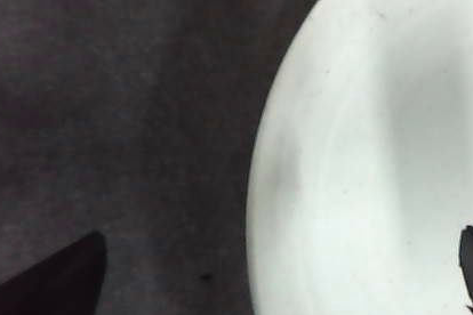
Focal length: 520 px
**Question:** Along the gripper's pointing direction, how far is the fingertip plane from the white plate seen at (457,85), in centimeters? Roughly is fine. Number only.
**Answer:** 6

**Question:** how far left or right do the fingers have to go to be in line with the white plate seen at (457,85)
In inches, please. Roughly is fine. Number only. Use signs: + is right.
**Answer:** 2

